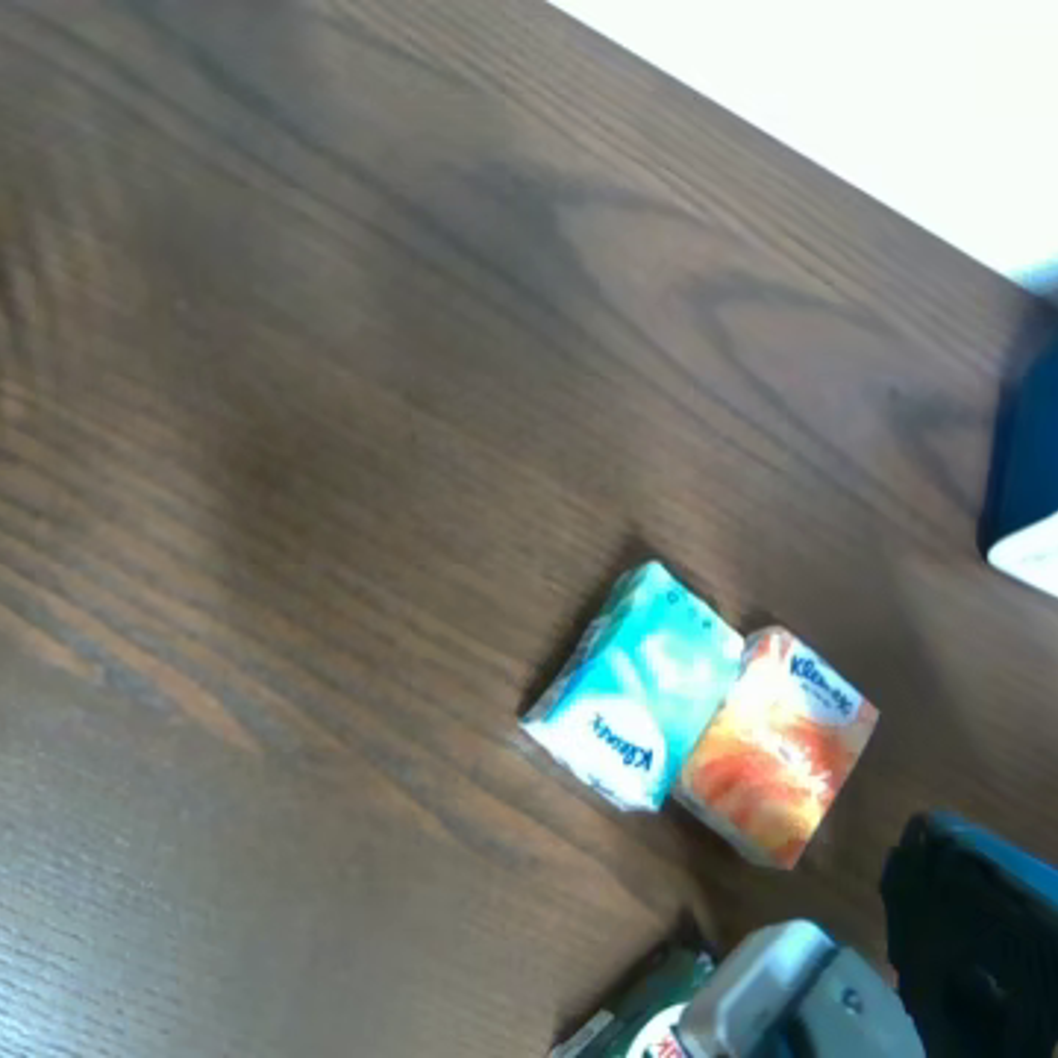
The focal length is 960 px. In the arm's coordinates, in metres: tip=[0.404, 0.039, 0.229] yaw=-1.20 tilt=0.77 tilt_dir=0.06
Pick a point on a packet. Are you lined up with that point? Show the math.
Packet: pixel (624, 709)
Where the gripper would land if lowered vertically: (207, 812)
Gap right in the picture ≈ 0.136 m
Gap up in the picture ≈ 0.035 m
Picture right, in the arm's axes = (cos(yaw), sin(yaw)) = (cos(-1.20), sin(-1.20)) = (0.362, -0.932)
Picture up, in the arm's axes = (-sin(yaw), cos(yaw)) = (0.932, 0.362)
Move = gap right × picture right + gap up × picture up = 0.136 × (0.362, -0.932) + 0.035 × (0.932, 0.362) = (0.082, -0.114) m
Goal = tip + move = (0.404, 0.039) + (0.082, -0.114) = (0.486, -0.075) m
Distance to move = √(0.082² + (-0.114)²) = 0.140 m
Lined up (within 0.02 m)? 0.140 ≥ 0.02, so no
